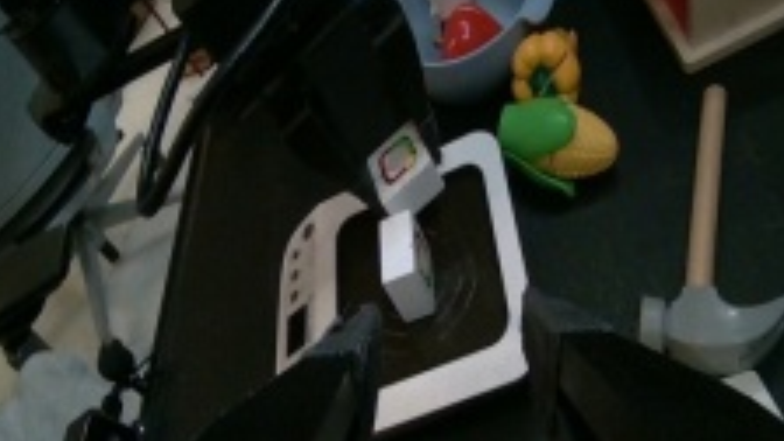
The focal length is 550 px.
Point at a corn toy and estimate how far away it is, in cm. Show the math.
Pixel: (554, 141)
Edges: (497, 136), (575, 105)
Size in the image = sqrt((575 - 497)^2 + (136 - 105)^2) = 84 px
Physical size: about 5.4 cm
Depth = focal length * physical size / size in the image = 550 * 5.4 / 84 = 35.4 cm
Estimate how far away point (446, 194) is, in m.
0.38
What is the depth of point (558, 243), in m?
0.37
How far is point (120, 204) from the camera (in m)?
1.78
